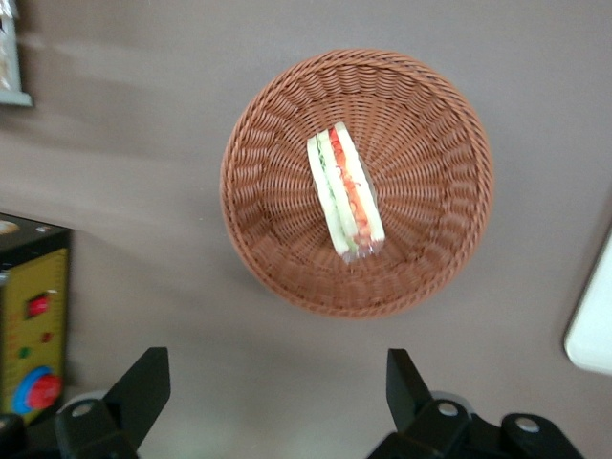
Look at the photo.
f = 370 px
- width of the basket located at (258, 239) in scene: 29 cm
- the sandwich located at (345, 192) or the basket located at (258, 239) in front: the sandwich
